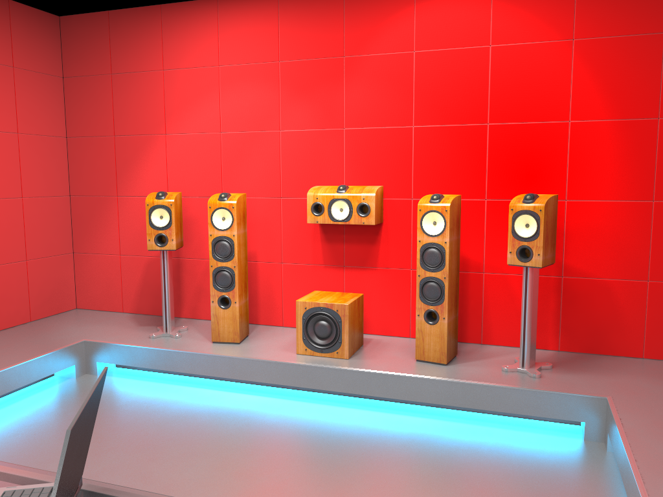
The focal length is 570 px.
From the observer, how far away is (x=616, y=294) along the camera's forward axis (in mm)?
3664

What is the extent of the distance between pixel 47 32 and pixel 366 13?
8.74 feet

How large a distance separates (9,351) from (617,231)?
4054 mm

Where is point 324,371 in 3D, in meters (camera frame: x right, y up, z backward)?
(-0.05, -0.75, -3.52)

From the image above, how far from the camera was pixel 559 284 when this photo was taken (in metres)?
3.77

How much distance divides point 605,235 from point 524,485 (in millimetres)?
1774

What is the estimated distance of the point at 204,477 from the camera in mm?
2706

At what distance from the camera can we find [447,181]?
3926 millimetres

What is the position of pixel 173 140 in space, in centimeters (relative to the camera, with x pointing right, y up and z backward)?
(-126, 86, -459)

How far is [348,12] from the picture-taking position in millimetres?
4013

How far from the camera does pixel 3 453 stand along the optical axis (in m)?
2.94

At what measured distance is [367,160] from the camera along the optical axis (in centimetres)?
409

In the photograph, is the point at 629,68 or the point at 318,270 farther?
the point at 318,270

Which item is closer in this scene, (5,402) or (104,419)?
(104,419)

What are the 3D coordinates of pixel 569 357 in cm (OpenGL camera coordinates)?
(153, -70, -368)

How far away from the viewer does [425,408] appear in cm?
350

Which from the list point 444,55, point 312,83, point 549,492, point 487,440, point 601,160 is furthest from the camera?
point 312,83

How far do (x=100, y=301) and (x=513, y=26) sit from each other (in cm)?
393

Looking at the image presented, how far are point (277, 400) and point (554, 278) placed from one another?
77.5 inches

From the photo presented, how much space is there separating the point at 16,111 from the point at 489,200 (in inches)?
143

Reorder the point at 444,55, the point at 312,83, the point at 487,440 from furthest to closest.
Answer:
the point at 312,83, the point at 444,55, the point at 487,440

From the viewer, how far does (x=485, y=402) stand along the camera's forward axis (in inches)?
127

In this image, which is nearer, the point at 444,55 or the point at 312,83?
the point at 444,55
